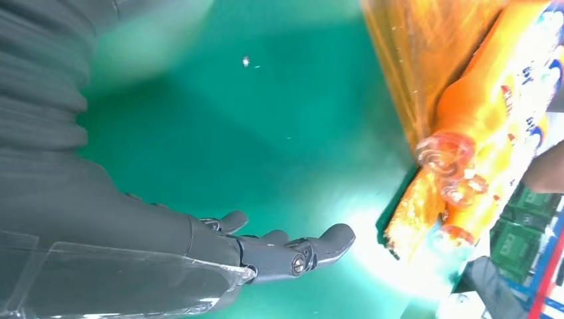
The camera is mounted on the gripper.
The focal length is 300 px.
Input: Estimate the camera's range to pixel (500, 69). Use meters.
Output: 0.318 m.
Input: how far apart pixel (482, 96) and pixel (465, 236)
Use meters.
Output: approx 0.191 m
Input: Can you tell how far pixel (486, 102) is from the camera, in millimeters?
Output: Its depth is about 314 mm.
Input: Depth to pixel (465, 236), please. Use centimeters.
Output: Around 39.3 cm.
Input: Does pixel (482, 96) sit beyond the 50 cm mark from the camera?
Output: no
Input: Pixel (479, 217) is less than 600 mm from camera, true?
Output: yes
